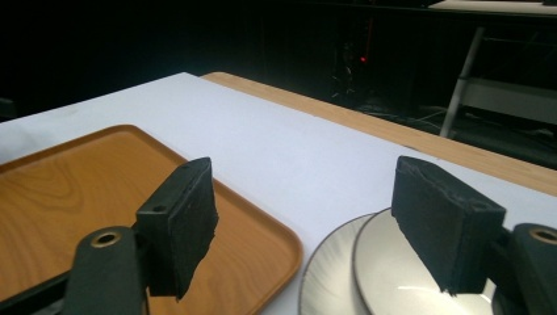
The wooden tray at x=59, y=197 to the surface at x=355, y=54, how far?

197.8 cm

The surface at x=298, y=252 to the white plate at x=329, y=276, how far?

3.3 cm

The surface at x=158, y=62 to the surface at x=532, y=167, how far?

111.5 cm

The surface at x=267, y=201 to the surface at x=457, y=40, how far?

160.7 cm

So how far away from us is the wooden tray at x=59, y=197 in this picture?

32.2 cm

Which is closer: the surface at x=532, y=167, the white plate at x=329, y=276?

the white plate at x=329, y=276

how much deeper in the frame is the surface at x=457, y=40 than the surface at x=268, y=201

113.7 cm

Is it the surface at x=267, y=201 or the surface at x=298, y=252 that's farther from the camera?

the surface at x=267, y=201

